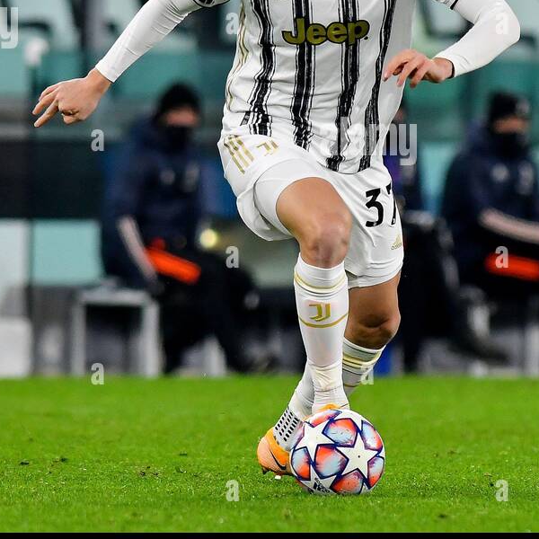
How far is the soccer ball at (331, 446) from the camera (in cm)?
561.3
